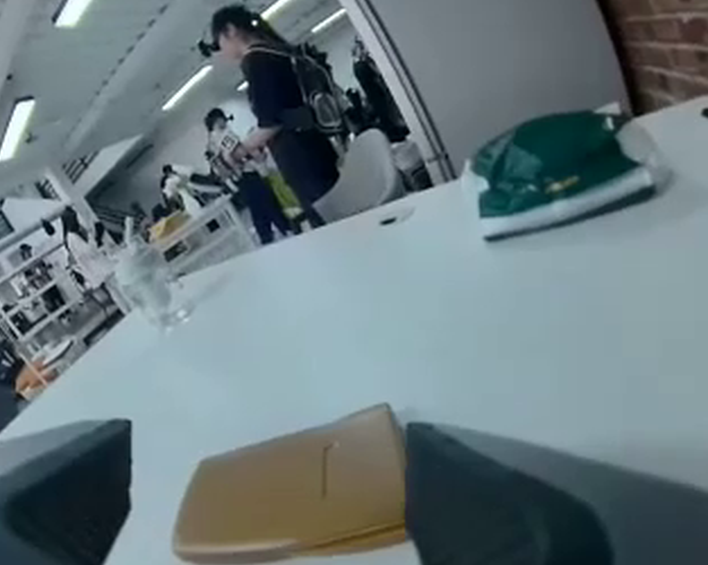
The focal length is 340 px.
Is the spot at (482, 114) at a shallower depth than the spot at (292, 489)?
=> No
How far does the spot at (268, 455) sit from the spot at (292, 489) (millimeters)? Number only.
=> 34
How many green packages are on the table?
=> One.
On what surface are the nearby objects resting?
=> They are resting on a smooth white tabletop.
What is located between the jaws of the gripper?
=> A flat tan or golden-brown object with rounded edges is between the jaws.
